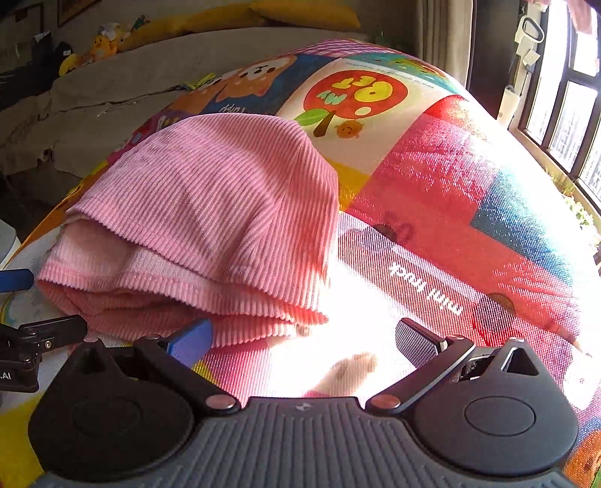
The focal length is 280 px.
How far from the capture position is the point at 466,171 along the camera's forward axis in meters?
0.200

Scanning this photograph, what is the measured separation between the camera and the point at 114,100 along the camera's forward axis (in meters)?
1.078

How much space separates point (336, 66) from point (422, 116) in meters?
0.183

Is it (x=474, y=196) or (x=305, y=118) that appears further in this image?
(x=305, y=118)

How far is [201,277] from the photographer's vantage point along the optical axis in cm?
16.0

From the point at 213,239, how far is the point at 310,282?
0.066 m

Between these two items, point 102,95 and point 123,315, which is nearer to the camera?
point 123,315

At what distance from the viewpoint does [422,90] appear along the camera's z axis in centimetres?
27.0

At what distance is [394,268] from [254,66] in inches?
18.73

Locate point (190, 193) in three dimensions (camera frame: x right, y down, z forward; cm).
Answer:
(-7.3, -3.9, 16.9)

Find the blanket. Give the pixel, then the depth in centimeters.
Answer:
(450, 187), 20.1 centimeters

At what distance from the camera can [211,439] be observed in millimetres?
43

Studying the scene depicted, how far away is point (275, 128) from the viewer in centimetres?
20.8

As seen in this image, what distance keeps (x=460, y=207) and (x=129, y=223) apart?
23.5 cm

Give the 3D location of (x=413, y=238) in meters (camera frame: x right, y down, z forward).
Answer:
(0.084, -0.012, 0.201)

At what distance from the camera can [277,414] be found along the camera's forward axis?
0.053 metres

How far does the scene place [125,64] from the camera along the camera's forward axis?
3.301 feet

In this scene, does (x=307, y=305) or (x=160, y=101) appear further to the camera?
(x=160, y=101)
